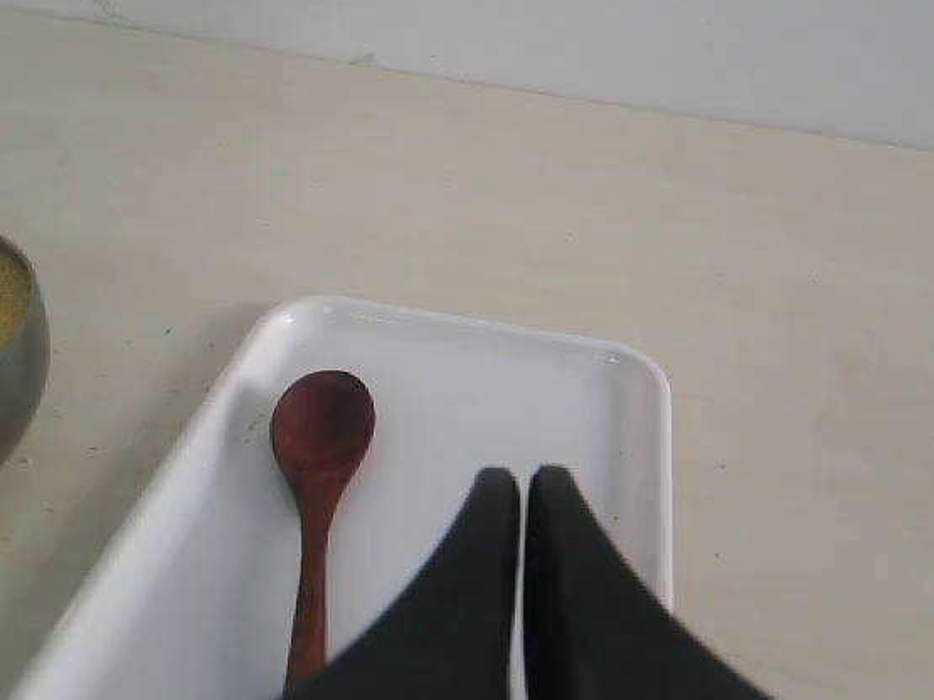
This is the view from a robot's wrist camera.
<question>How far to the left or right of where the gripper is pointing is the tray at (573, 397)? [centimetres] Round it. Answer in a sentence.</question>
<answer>The arm's lateral step to align the jaws with the tray at (573, 397) is 2 cm right.</answer>
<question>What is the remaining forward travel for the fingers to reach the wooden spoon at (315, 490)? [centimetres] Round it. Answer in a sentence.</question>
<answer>Counting only the direction the gripper points, the wooden spoon at (315, 490) is ahead of the jaw tips by 17 cm.</answer>
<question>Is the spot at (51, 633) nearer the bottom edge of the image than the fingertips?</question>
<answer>Yes.</answer>
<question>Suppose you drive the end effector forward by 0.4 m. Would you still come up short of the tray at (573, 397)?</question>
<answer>No</answer>
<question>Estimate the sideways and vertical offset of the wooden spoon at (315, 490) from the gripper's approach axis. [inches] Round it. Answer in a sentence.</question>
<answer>The alignment correction needed for the wooden spoon at (315, 490) in the end effector's frame is 3 in left and 4 in down.</answer>
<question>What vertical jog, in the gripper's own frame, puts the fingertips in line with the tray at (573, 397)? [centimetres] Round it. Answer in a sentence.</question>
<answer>The up/down offset of the tray at (573, 397) from the tool axis, in the gripper's own frame, is 10 cm down.</answer>
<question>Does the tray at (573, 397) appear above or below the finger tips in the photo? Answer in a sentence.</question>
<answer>The tray at (573, 397) appears above the finger tips in the photo.</answer>
